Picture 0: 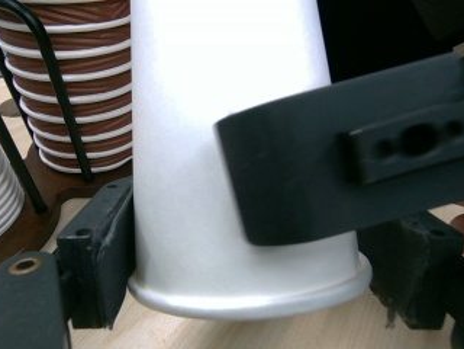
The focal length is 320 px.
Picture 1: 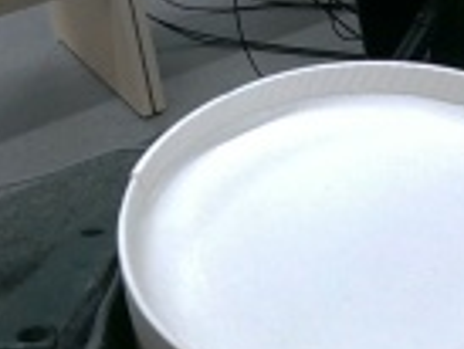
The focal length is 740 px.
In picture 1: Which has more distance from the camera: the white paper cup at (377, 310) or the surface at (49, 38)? I think the surface at (49, 38).
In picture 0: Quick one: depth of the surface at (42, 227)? 19.1cm or so.
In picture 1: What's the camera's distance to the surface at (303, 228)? Close to 8.6cm.
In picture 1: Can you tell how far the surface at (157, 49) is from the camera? Roughly 191.4cm from the viewpoint.
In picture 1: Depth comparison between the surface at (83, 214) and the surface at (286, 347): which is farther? The surface at (83, 214) is deeper.
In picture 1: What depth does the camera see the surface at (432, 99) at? Roughly 10.3cm from the viewpoint.
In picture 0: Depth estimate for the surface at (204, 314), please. Around 6.4cm.
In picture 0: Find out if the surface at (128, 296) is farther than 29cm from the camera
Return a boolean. false
